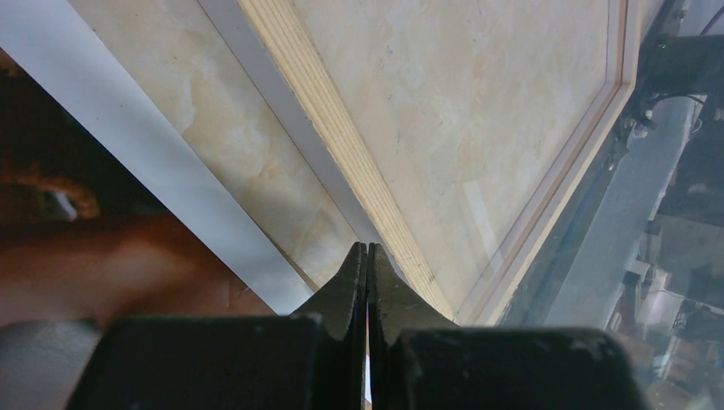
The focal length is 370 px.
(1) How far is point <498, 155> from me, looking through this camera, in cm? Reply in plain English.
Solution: The depth of point <498, 155> is 25.1cm.
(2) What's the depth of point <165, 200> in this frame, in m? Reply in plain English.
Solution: From the viewpoint of this photo, point <165, 200> is 0.106m away.
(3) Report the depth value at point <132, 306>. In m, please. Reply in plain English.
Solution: Point <132, 306> is at a depth of 0.108m.
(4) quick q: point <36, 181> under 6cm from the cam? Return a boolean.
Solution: False
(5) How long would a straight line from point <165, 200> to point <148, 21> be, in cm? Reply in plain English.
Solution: In the real scene, point <165, 200> and point <148, 21> are separated by 4.8cm, point to point.
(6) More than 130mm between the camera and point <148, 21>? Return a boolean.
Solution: False
